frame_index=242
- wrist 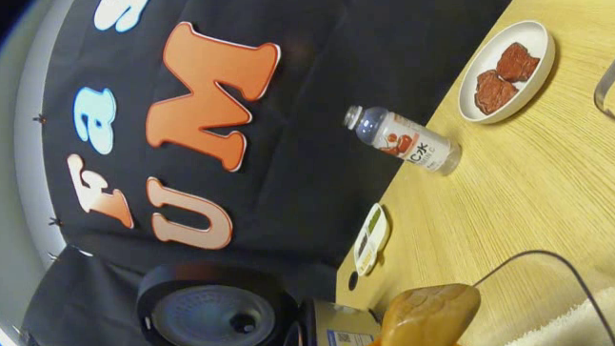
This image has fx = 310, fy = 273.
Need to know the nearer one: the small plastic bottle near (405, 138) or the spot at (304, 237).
the small plastic bottle near (405, 138)

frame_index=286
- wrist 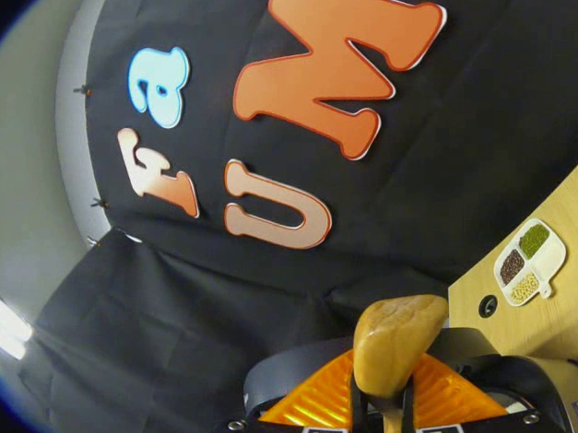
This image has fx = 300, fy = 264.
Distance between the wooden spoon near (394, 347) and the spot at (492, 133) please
approx. 51.9 centimetres

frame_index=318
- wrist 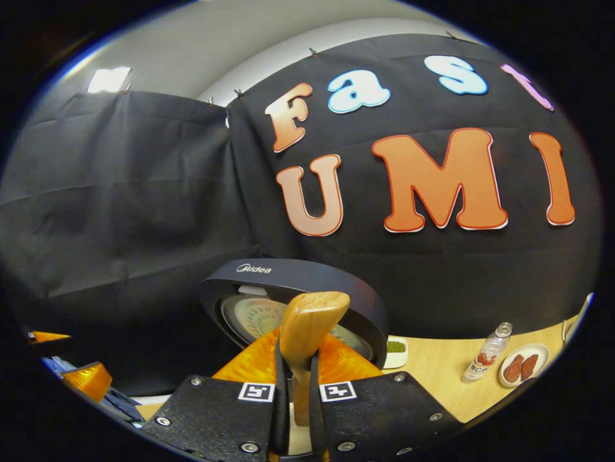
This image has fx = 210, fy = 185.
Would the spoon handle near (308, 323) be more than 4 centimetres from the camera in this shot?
yes

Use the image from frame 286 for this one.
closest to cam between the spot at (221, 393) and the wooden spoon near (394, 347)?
the wooden spoon near (394, 347)

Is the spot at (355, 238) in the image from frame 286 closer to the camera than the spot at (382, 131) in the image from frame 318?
no

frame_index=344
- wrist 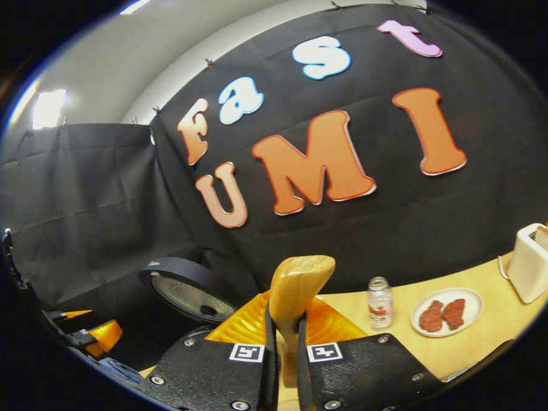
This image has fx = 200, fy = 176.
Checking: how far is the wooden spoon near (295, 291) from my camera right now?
approx. 9.2 centimetres

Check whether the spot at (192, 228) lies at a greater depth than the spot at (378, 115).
yes

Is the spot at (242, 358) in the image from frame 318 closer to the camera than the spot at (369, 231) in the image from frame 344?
yes

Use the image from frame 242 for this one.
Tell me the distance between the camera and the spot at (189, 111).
approx. 75.1 centimetres

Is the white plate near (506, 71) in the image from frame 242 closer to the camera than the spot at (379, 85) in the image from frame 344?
yes

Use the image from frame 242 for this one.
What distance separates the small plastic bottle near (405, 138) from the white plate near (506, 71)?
approx. 19.3 centimetres

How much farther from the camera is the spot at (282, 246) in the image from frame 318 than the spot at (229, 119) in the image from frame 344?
15.1 centimetres

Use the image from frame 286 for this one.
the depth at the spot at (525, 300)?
approx. 37.6 centimetres

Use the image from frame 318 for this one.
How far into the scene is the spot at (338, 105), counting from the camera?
approx. 60.9 centimetres

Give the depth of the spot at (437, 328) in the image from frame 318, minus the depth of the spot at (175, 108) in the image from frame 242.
-24.7 centimetres

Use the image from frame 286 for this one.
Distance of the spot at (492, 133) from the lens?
approx. 42.2 centimetres

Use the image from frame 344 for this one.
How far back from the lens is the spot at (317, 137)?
approx. 59.5 centimetres

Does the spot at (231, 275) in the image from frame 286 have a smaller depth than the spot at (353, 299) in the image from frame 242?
no

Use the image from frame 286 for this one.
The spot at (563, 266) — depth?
approx. 32.6 centimetres

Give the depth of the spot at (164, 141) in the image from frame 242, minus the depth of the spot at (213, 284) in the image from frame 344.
51.0 centimetres

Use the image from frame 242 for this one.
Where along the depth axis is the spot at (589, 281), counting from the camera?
approx. 13.7 centimetres

